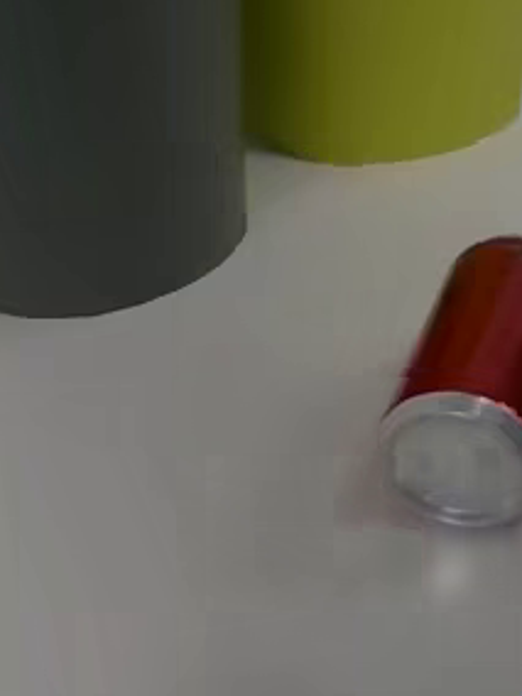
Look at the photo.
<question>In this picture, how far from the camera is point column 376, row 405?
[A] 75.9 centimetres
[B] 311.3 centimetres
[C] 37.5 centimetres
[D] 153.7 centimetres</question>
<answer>C</answer>
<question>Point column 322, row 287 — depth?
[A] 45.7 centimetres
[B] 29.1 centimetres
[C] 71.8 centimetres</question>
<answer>A</answer>
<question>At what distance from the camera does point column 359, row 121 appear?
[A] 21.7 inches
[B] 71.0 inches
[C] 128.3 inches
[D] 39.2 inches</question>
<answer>A</answer>
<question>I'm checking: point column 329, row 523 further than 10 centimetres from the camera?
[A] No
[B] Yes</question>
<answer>B</answer>
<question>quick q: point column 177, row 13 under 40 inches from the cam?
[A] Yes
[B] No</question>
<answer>A</answer>
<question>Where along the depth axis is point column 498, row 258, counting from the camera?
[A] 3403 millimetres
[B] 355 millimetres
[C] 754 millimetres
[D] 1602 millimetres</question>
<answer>B</answer>
